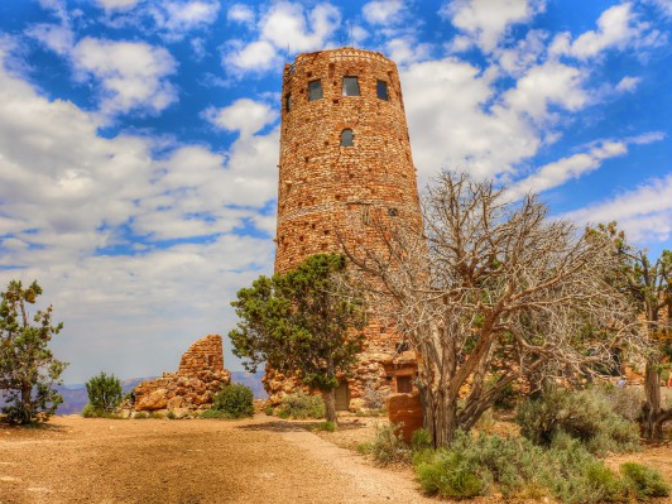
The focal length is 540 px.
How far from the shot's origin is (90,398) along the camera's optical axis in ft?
72.7

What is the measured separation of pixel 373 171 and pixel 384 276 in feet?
44.4

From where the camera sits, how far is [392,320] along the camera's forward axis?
1228cm

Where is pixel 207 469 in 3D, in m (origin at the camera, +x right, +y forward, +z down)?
(-2.31, 9.77, 3.91)

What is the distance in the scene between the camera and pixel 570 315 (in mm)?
12351

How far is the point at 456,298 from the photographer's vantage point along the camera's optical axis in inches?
434

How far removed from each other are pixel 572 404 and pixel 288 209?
14.9 metres

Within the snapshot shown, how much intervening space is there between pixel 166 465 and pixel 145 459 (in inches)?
34.5

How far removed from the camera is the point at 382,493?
831cm

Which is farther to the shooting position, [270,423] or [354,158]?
[354,158]

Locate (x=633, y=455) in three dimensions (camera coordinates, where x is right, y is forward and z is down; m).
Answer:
(6.88, 12.43, 4.70)

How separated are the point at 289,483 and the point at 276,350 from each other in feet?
28.2

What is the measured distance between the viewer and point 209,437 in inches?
559

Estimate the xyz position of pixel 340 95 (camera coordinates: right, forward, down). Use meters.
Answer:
(0.21, 24.90, -7.21)

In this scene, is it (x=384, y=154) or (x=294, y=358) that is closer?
(x=294, y=358)

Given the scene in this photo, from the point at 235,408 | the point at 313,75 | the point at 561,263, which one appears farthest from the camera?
the point at 313,75

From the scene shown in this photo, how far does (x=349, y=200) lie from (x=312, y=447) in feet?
41.9

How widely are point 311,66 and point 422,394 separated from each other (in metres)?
18.7

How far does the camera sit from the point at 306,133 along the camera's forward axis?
24.8 m

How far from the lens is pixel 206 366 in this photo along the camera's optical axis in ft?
79.5

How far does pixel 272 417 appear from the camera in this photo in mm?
21423

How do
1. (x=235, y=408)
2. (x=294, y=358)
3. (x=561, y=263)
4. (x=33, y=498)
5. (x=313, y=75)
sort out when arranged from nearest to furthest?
(x=33, y=498) < (x=561, y=263) < (x=294, y=358) < (x=235, y=408) < (x=313, y=75)

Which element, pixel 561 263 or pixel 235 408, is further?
pixel 235 408
